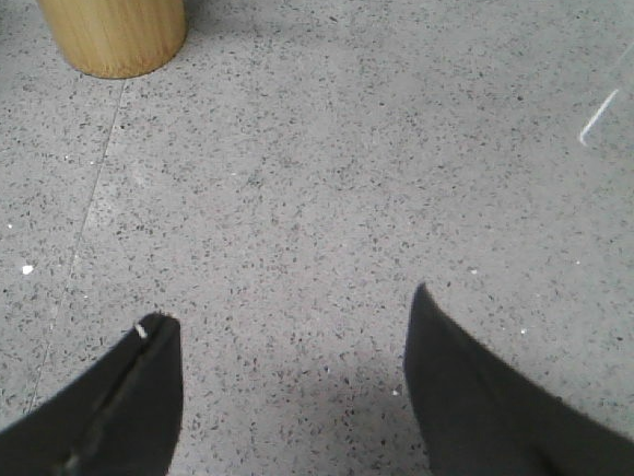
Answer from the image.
Input: fingers to the bamboo cylinder at column 110, row 4 how far
[centimetres] Leave out the unit.
Output: 22.8
